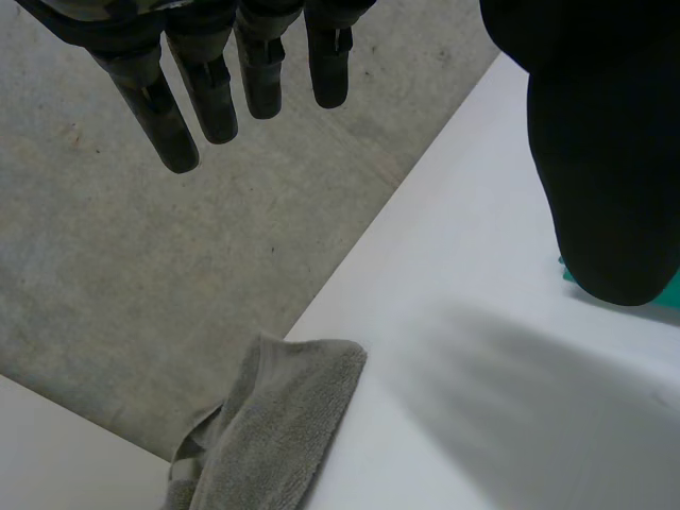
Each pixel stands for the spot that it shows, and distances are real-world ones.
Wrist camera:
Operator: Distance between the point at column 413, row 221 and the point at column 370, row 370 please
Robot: approximately 22.1 centimeters
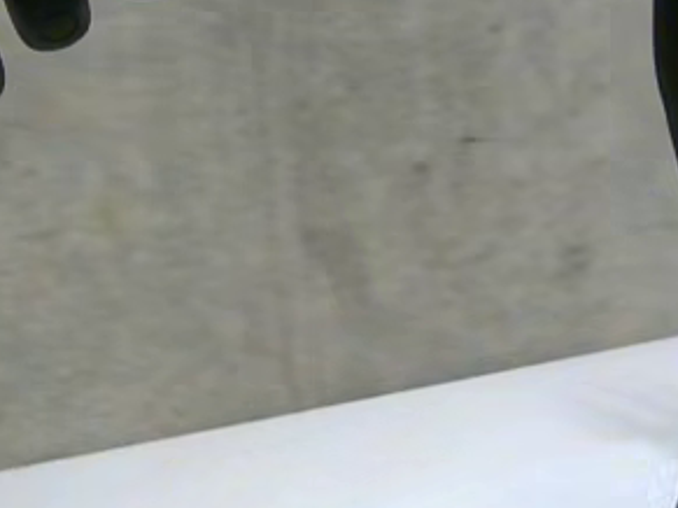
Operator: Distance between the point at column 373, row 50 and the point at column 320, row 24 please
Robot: approximately 4.0 centimeters
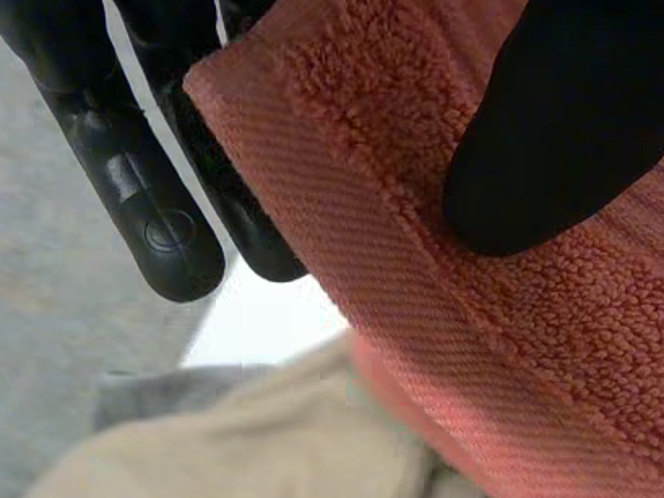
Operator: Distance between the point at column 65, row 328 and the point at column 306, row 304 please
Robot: approximately 27.9 centimeters
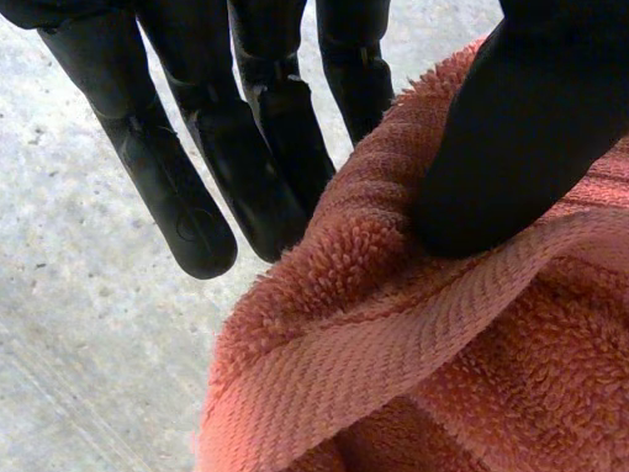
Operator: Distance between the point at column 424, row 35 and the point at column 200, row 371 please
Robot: approximately 87.8 centimeters
